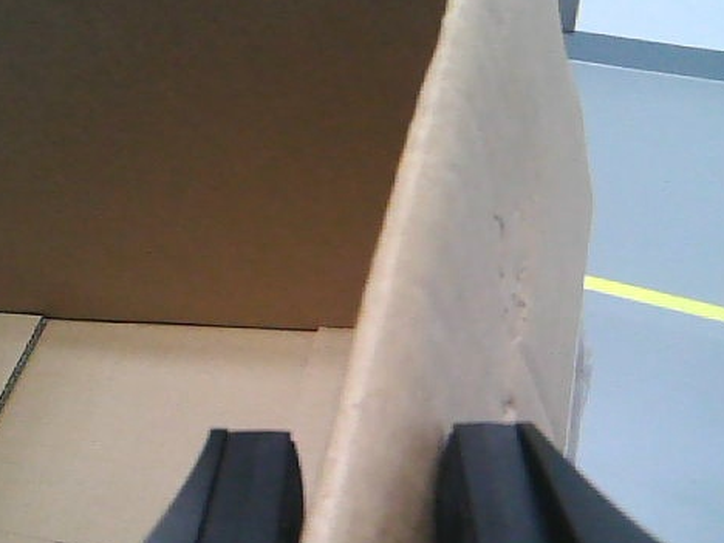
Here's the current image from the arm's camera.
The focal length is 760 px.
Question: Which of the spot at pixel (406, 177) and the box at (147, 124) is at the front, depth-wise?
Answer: The spot at pixel (406, 177), it seems.

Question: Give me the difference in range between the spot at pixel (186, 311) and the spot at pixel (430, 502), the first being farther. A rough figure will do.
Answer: About 10 inches.

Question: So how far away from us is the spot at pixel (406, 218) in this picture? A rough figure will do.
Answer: I'd say 5 inches.

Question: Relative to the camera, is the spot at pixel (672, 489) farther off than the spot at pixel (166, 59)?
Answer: yes

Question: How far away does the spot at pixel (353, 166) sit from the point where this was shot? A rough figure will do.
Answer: 10 inches.

